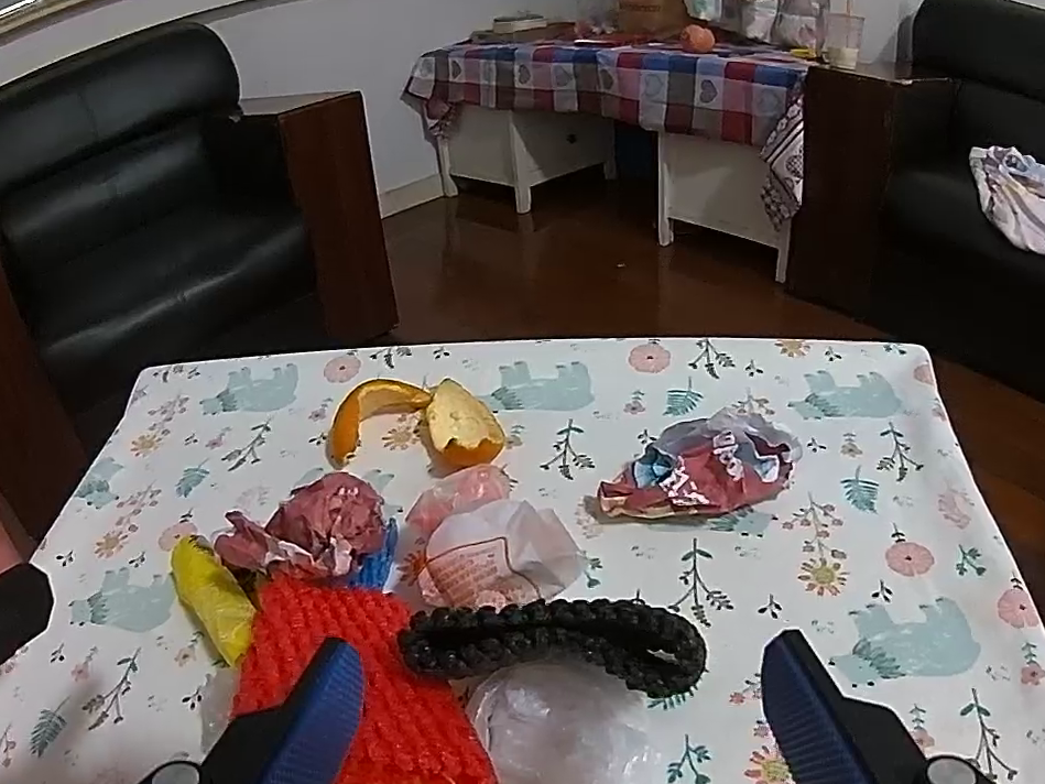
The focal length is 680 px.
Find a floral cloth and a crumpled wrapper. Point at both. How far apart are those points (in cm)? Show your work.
Floral cloth: at (902, 558), depth ≈ 27.0 cm
Crumpled wrapper: at (704, 470), depth ≈ 28.7 cm
Offset across the image ≈ 9.6 cm
Depth offset = 28.7 - 27.0 = 1.7 cm
Straight-line distance = sqrt(offset across the image^2 + depth offset^2) = sqrt(9.6^2 + 1.7^2) = 9.7 cm
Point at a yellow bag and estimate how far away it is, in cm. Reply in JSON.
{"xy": [208, 597], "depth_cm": 23.7}
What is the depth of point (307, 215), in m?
1.131
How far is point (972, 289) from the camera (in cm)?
109.3
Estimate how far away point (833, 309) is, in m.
1.414
